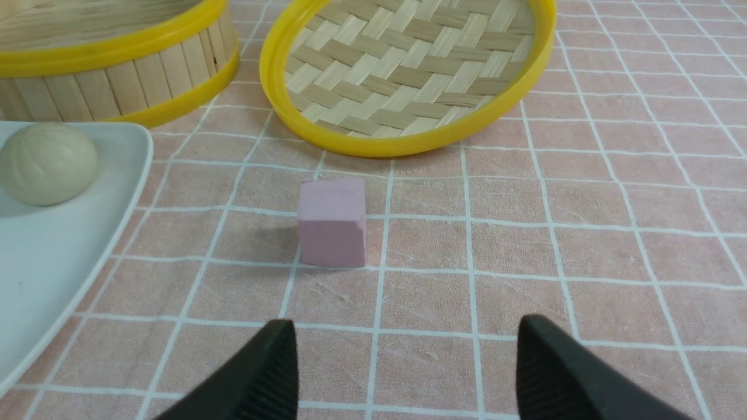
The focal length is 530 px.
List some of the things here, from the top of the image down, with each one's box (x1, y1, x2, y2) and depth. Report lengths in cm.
yellow bamboo steamer basket: [0, 0, 239, 128], 36.7 cm
yellow woven basket lid: [278, 0, 554, 156], 41.5 cm
white tray: [0, 123, 153, 397], 28.7 cm
beige steamed bun: [0, 123, 97, 206], 29.9 cm
pink cube: [298, 178, 366, 267], 26.8 cm

